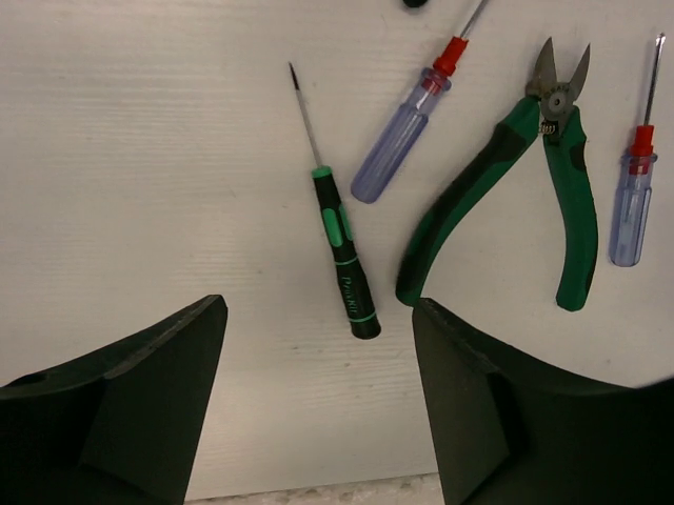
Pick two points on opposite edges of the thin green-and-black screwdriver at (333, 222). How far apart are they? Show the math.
Real size: about 14.2 cm
Edge pixels: (290, 74), (368, 338)
Apparent size = sqrt((368 - 290)^2 + (338 - 74)^2) = 275 px
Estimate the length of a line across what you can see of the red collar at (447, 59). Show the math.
Real size: about 1.6 cm
Edge pixels: (441, 72), (459, 38)
Apparent size = sqrt((459 - 441)^2 + (72 - 38)^2) = 38 px
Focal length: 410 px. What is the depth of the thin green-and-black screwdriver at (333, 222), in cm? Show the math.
Depth = focal length * real size / apparent size = 410 * 14.2 / 275 = 21.2 cm
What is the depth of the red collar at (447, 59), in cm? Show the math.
Depth = focal length * real size / apparent size = 410 * 1.6 / 38 = 17.3 cm
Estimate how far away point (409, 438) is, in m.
0.288
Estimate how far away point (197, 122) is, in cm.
18.9
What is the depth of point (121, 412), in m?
0.079
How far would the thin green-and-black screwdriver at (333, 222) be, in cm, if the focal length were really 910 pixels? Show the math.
Depth = focal length * real size / apparent size = 910 * 14.2 / 275 = 47.0 cm
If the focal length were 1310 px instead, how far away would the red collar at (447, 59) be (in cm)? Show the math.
Depth = focal length * real size / apparent size = 1310 * 1.6 / 38 = 55.2 cm
